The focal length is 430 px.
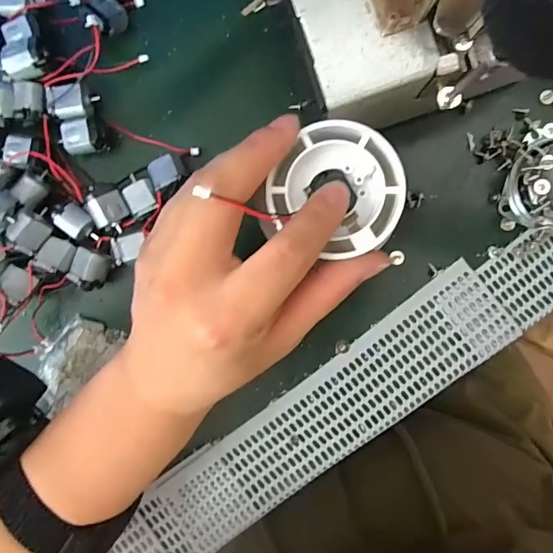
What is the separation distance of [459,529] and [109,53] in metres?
0.367

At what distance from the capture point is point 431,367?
0.249m

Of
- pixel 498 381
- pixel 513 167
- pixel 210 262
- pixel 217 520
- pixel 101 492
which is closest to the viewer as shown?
pixel 210 262

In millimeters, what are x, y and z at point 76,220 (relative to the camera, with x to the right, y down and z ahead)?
(-112, -32, 243)

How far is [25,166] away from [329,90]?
0.178 meters

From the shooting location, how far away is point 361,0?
0.163 m

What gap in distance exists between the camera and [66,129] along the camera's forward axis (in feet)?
0.795

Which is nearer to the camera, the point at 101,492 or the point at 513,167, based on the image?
the point at 101,492

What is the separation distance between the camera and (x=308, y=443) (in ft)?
0.846

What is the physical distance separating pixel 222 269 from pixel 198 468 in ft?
0.536

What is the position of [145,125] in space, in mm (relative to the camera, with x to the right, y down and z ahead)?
(-78, -90, 252)

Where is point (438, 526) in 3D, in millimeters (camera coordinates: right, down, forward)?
(103, 157, 278)

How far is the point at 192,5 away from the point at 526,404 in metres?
0.394

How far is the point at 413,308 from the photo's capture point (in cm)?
25.0

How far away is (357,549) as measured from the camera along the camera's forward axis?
28.6cm

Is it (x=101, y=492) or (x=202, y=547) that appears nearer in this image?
(x=101, y=492)

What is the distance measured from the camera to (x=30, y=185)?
0.240 m

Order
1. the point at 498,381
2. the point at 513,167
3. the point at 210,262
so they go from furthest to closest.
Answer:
the point at 498,381 → the point at 513,167 → the point at 210,262

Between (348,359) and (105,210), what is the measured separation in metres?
0.162

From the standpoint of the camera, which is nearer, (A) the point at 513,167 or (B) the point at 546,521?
(A) the point at 513,167

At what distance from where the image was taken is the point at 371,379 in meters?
0.254

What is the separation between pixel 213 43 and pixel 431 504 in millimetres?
327

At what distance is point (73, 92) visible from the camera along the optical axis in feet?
0.780
